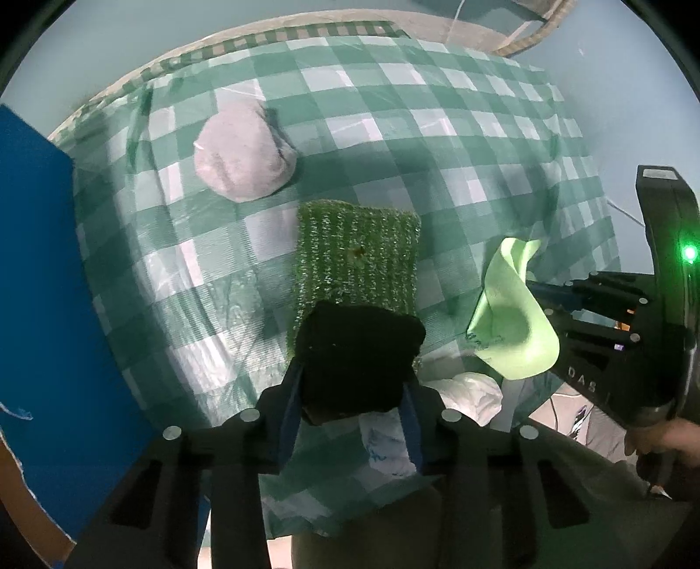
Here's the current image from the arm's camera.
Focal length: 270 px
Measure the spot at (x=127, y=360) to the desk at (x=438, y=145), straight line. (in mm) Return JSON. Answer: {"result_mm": 273}
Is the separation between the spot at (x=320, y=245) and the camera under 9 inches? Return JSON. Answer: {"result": true}
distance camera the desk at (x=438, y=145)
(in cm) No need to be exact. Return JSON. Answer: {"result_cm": 18}
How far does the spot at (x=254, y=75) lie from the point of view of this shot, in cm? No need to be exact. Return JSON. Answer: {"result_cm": 15}
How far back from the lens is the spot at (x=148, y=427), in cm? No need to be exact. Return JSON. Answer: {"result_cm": 13}
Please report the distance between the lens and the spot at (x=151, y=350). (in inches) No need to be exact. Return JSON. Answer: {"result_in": 5}
